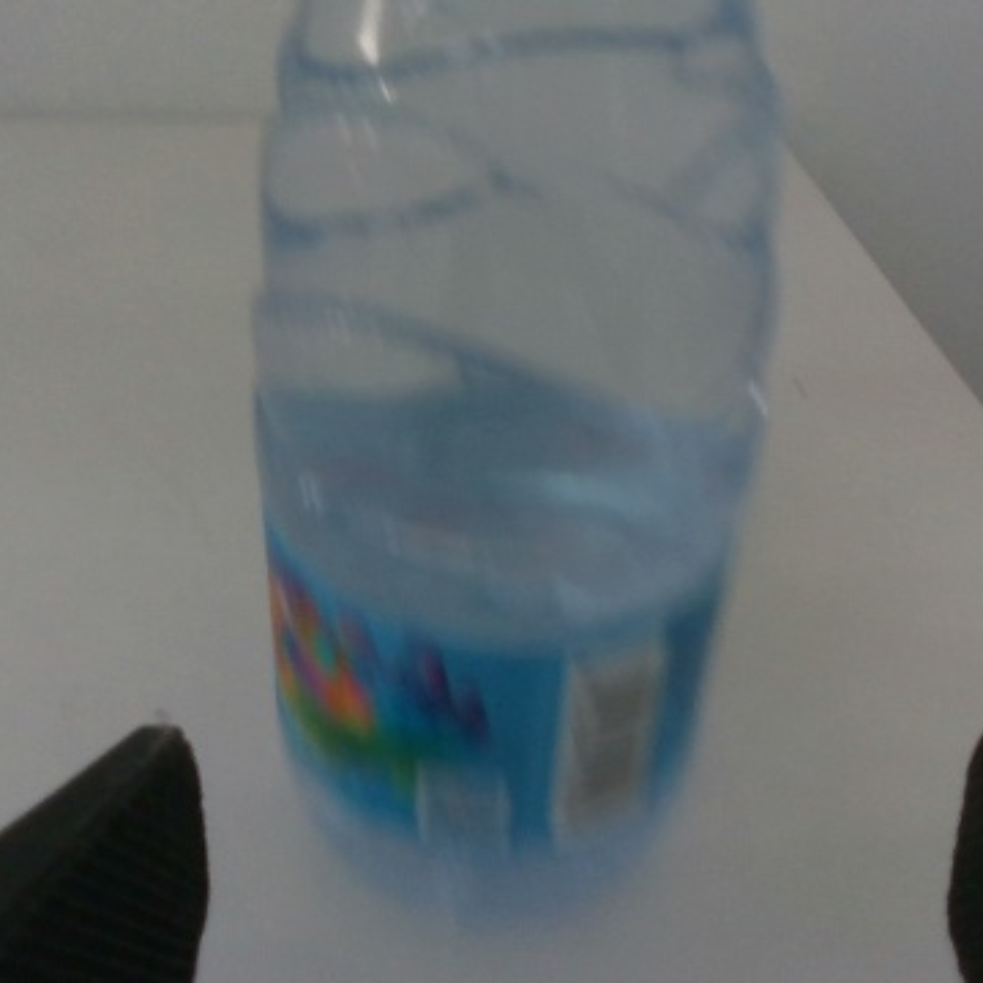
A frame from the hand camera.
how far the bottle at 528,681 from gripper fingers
0.034 meters
